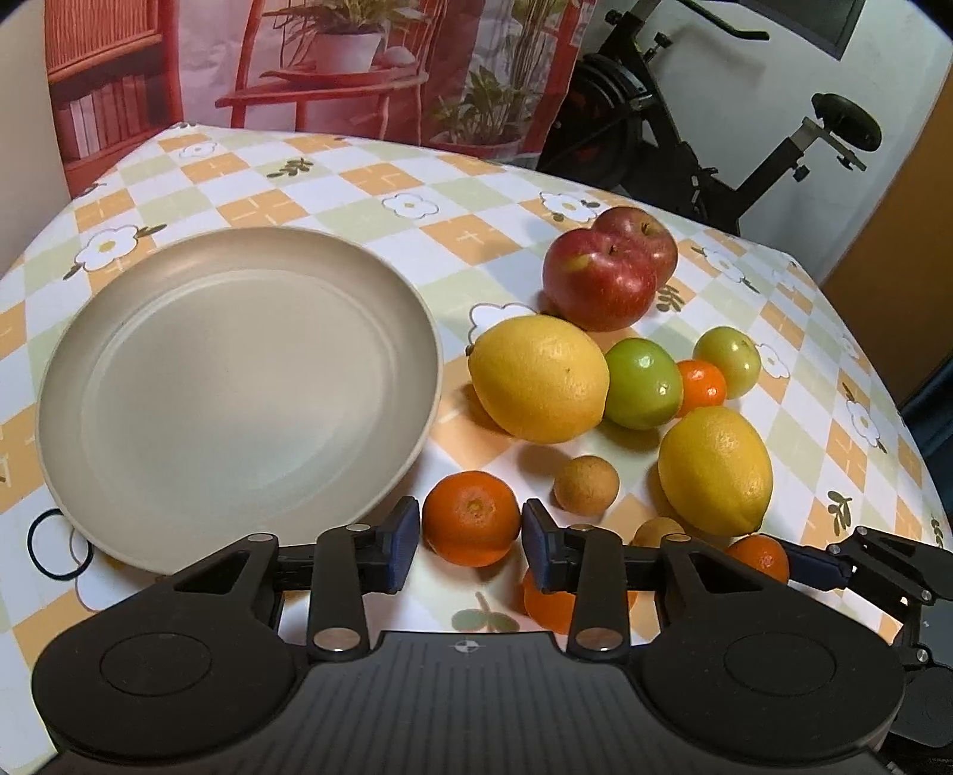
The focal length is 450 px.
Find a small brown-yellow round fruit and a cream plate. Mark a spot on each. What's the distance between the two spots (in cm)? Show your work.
Small brown-yellow round fruit: pixel (587, 483), depth ~ 17.7 cm
Cream plate: pixel (249, 380), depth ~ 19.0 cm
Difference in the image plane ~ 15.6 cm
Depth difference = 19.0 - 17.7 = 1.3 cm
Distance = sqrt(difference in the image plane**2 + depth difference**2) = sqrt(15.6**2 + 1.3**2) = 15.7 cm
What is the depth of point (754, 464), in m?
0.166
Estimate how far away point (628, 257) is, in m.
0.233
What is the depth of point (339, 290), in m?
0.230
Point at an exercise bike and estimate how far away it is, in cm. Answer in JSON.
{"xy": [597, 143], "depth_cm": 115.5}
